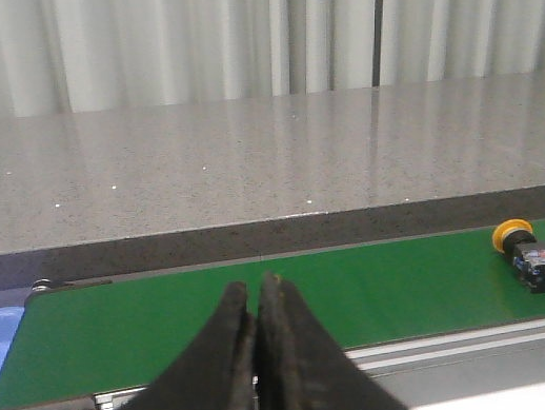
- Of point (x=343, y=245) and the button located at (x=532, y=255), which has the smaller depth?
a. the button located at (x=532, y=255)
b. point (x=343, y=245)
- a
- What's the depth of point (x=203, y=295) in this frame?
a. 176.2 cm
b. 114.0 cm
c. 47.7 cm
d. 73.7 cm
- c
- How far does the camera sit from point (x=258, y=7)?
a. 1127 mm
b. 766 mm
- a
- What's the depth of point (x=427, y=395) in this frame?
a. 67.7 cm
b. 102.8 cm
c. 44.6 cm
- c
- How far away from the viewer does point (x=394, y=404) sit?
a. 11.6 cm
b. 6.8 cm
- b
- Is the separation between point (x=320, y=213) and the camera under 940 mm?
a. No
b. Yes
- b
